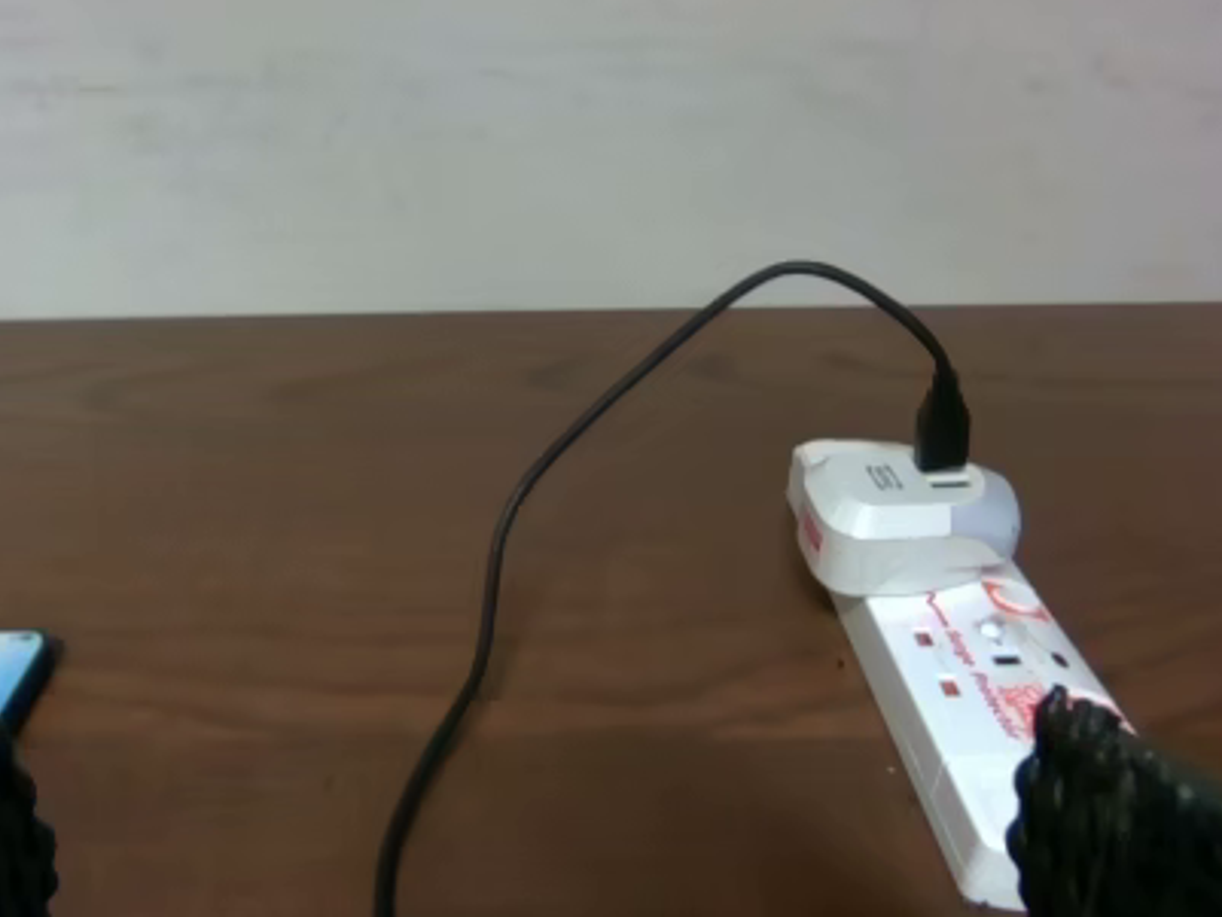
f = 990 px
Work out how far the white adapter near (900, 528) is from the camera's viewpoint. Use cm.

About 32.5 centimeters

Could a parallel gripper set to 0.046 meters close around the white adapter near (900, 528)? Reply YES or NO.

NO

